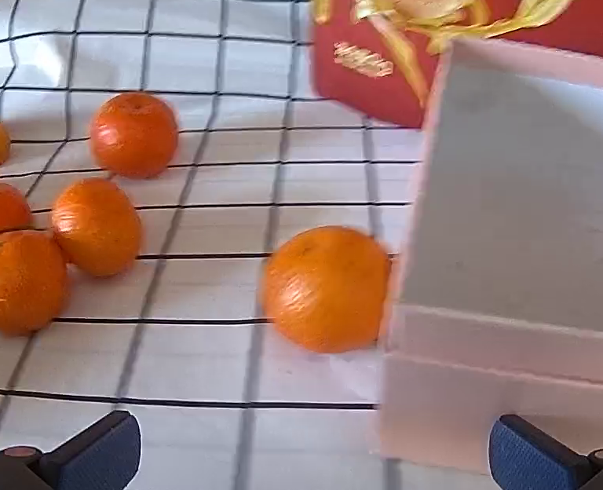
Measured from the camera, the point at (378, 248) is 8.1 inches away.
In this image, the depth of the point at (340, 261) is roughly 7.8 inches.
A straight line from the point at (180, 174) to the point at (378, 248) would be 5.8 inches long.
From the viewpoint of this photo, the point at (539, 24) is 10.5 inches away.
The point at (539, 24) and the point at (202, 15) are 8.3 inches apart.
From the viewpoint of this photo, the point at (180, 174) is 12.4 inches away.
